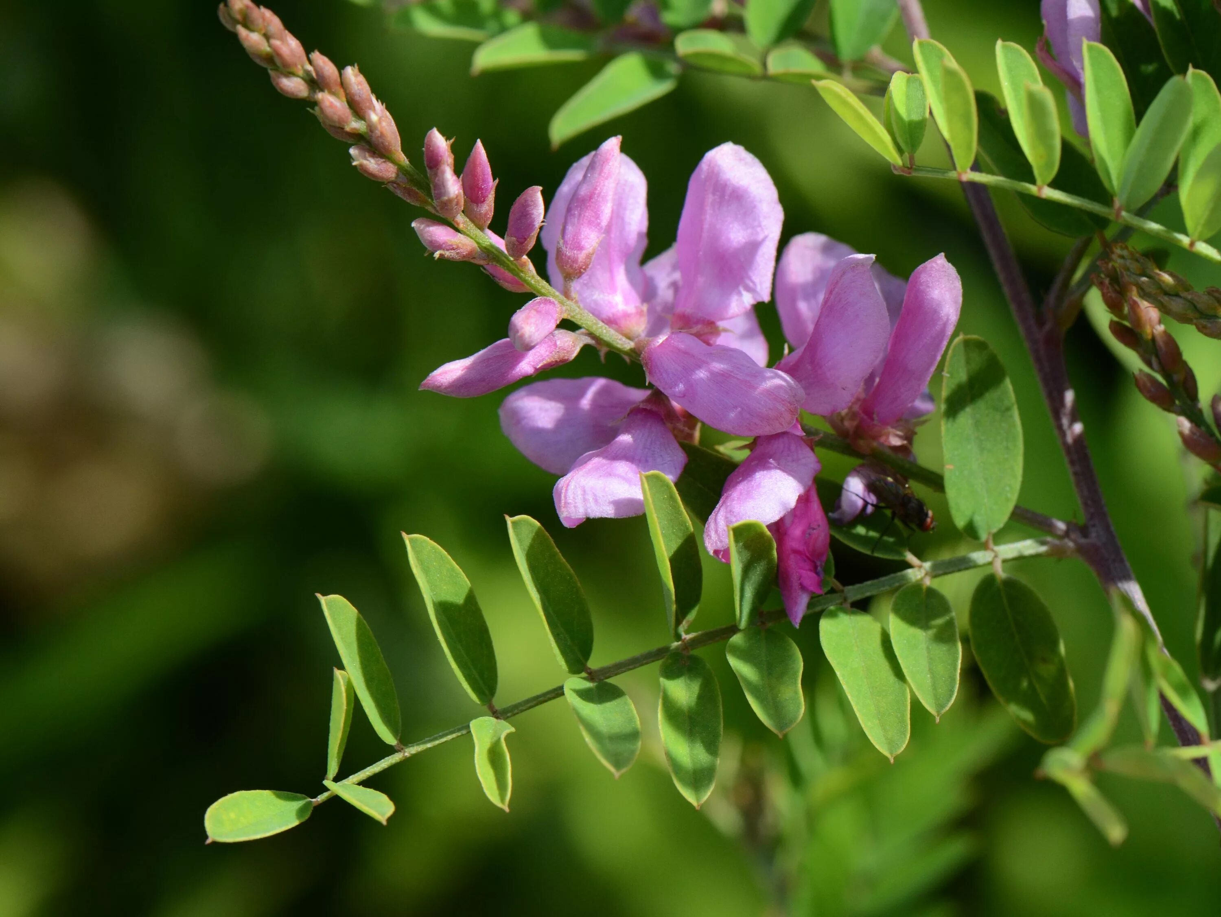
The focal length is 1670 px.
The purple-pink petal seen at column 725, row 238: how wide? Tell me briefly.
It measures about 0.9 centimetres.
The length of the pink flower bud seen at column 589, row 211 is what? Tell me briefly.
Approximately 1.3 centimetres.
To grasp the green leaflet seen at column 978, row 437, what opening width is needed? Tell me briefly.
Probably around 0.7 centimetres.
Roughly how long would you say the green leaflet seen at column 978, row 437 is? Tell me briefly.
I make the green leaflet seen at column 978, row 437 about 1.8 centimetres.
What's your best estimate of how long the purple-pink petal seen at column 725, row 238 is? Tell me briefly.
That's around 1.6 centimetres.
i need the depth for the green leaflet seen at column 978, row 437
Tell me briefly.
It's about 15.0 centimetres away.
